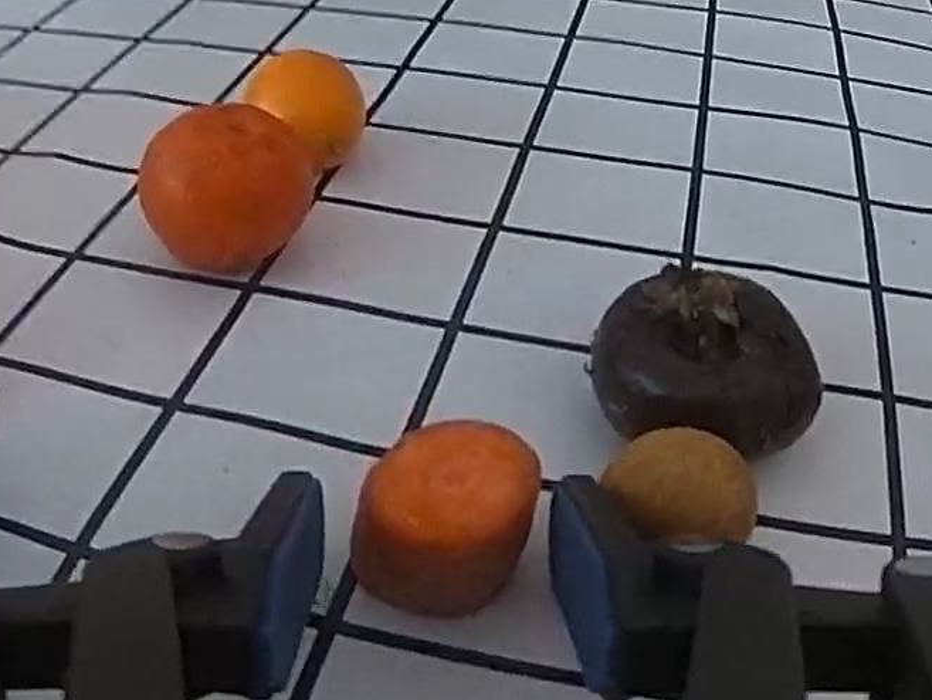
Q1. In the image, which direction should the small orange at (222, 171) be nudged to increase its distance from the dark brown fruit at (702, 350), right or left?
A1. left

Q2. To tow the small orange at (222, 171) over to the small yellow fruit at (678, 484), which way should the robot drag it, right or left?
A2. right

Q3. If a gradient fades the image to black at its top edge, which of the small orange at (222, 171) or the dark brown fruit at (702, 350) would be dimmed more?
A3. the small orange

